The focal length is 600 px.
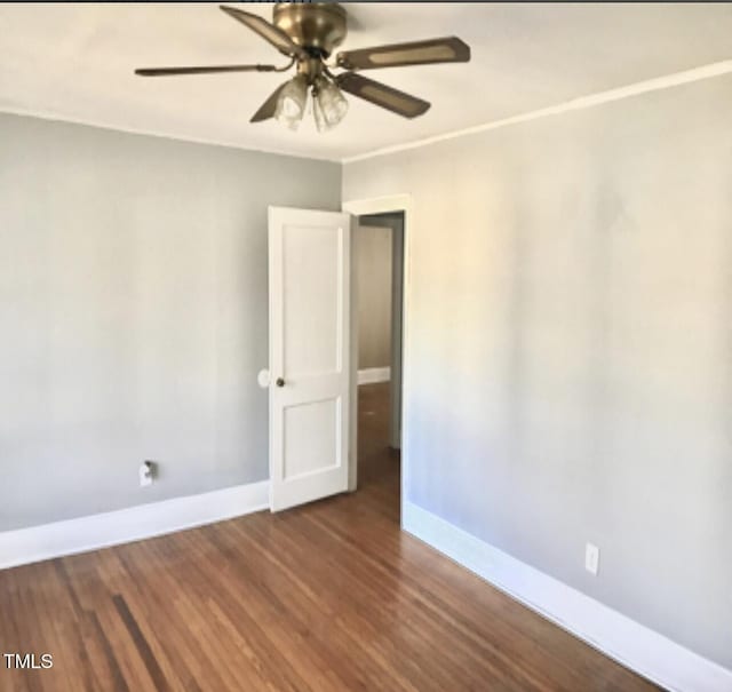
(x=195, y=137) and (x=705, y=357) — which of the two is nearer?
(x=705, y=357)

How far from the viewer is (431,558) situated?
3564mm

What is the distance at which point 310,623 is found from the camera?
114 inches

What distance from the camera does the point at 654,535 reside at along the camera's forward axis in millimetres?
2541

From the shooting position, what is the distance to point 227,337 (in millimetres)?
4004

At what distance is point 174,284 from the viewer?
3.75m

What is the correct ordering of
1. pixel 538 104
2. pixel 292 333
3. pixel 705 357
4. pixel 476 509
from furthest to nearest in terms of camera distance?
pixel 292 333
pixel 476 509
pixel 538 104
pixel 705 357

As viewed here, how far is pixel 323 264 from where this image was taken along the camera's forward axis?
13.8 ft

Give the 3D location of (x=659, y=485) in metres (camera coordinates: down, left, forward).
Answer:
(0.58, -1.22, 2.51)

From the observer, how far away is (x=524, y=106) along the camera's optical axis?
287 cm

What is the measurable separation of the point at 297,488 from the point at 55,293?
202 centimetres

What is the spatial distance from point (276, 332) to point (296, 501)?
4.00 ft

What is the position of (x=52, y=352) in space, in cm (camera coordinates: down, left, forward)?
(4, 175, 335)

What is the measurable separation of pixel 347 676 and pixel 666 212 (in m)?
2.31

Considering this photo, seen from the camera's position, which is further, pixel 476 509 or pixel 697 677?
pixel 476 509

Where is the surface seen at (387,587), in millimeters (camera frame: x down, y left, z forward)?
(1297, -114, 3236)

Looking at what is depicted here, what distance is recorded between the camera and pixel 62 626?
2.82 m

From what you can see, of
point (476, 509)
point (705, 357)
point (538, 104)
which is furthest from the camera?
point (476, 509)

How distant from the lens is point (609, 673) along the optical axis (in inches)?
101

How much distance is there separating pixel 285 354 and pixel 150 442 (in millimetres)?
1021

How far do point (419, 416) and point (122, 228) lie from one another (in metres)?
2.11

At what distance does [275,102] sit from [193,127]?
1.68 m
